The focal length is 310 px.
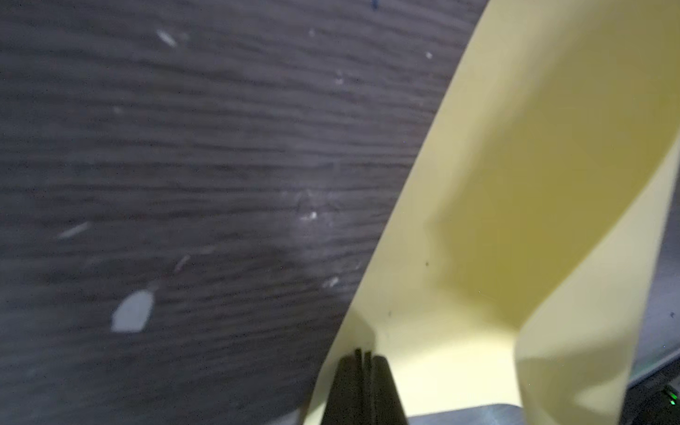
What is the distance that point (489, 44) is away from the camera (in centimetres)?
6.8

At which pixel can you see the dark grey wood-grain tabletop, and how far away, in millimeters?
(142, 172), 53 millimeters

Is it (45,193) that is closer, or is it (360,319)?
(45,193)

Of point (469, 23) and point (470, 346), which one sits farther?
point (470, 346)

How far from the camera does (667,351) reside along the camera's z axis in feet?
0.829

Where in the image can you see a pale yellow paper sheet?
[531, 163]

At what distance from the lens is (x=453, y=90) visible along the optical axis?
69 millimetres

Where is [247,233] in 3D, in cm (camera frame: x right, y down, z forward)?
(-1.9, 0.4, 6.5)

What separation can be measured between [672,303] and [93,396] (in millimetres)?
307

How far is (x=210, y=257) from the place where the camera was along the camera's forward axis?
64 mm

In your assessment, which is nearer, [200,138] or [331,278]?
[200,138]

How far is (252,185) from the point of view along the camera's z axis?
0.201 feet

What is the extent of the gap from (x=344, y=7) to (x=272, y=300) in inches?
2.31

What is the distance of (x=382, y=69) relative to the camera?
62mm

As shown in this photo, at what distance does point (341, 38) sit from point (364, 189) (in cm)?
3.0

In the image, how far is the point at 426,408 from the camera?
12.1 cm

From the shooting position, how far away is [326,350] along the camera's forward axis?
0.087m

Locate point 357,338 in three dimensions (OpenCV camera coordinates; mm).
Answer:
(5, 33, 90)
